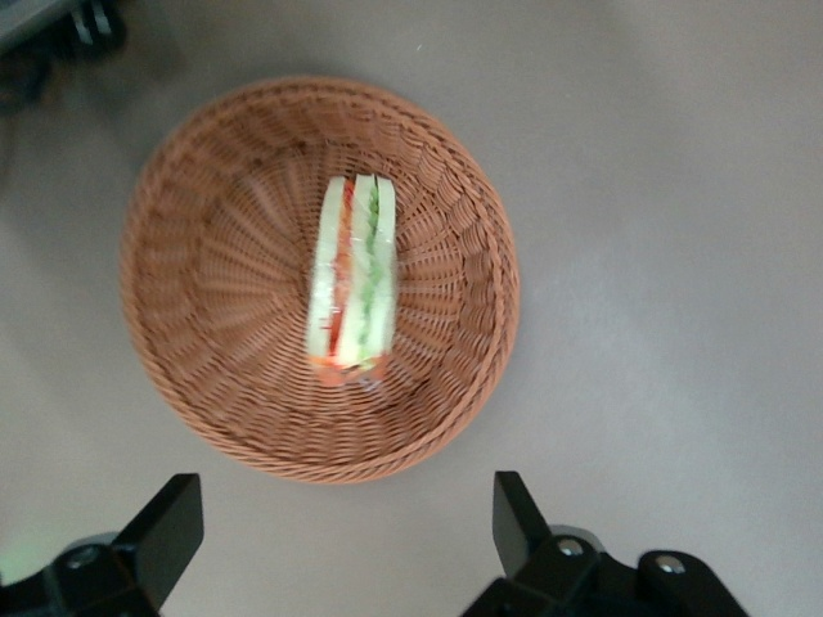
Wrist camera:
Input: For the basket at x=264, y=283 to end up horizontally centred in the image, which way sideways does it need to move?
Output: right
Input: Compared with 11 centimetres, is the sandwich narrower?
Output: yes
